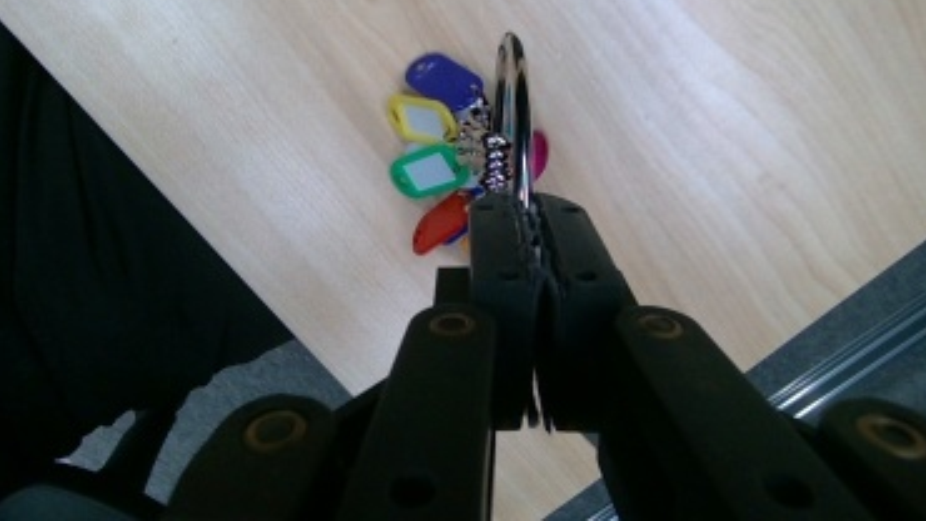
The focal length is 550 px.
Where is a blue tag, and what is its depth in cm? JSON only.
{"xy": [444, 81], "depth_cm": 24.9}
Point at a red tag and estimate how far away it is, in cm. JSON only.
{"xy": [444, 224], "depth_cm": 25.7}
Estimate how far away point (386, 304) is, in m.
0.28
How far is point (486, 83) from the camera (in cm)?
26.0
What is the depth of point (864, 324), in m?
1.07
